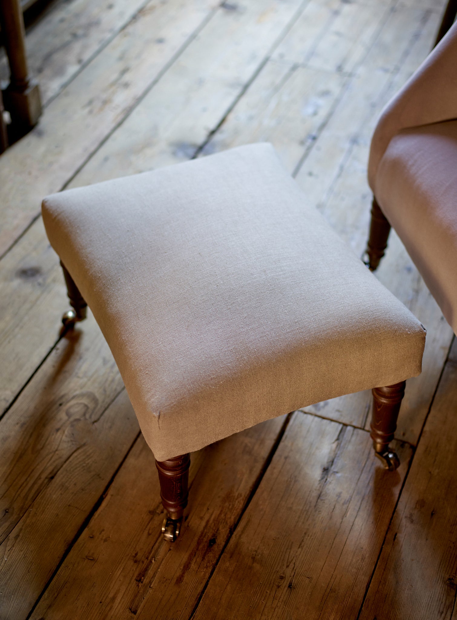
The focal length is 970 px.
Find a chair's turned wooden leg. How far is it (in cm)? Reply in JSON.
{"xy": [173, 492], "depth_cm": 151.1}
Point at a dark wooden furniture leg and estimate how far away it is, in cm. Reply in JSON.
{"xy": [386, 421], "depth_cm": 160.4}
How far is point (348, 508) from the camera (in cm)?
162.1
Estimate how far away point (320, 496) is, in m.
1.637
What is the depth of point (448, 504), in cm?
162.5
